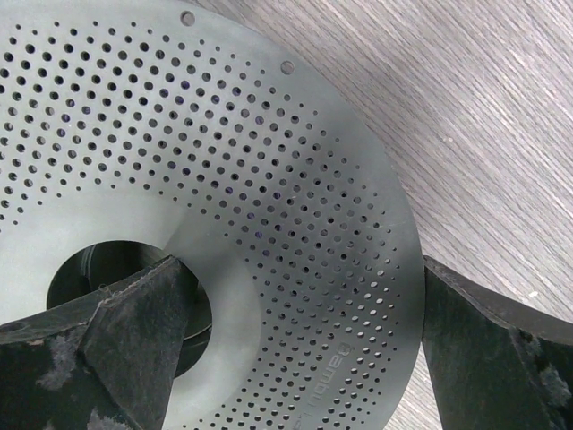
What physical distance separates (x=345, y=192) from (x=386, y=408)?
81mm

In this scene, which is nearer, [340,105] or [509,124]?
[340,105]

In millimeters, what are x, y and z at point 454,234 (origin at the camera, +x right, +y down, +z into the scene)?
(84, 10, 188)

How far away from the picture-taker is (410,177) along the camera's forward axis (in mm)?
184

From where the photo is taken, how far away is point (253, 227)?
0.397ft

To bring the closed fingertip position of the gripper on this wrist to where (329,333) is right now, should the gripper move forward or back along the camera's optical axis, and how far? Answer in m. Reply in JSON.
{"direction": "back", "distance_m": 0.021}

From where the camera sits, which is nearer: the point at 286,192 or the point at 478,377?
the point at 478,377

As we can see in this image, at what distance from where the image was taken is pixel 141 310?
0.103m

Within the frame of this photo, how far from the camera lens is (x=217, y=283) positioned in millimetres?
127

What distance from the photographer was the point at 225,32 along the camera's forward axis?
107 millimetres

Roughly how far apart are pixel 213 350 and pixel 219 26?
10.1cm

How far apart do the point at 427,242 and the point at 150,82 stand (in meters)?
0.143

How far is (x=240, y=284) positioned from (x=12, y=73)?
0.293ft

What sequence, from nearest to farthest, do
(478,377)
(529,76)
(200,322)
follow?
1. (478,377)
2. (200,322)
3. (529,76)

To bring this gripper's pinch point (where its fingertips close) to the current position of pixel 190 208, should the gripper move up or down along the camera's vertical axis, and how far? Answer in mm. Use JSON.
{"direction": "up", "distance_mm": 19}

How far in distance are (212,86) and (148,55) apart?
19mm

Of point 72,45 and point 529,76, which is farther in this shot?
point 529,76

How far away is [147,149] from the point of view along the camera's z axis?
0.117m

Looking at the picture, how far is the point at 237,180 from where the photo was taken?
11.8 centimetres

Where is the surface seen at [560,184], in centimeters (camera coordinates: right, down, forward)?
(13.3, -1.5, 17.8)

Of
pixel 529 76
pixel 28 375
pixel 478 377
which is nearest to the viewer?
pixel 28 375

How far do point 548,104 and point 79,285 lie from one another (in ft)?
0.692

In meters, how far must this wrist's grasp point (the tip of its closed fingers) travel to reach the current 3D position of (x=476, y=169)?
0.099

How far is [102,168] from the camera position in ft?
0.396

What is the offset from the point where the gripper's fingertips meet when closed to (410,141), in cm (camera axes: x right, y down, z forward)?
(5.3, -5.2, 3.1)

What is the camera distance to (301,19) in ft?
0.565

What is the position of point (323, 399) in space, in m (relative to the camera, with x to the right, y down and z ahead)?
(0.013, 0.065, 0.135)
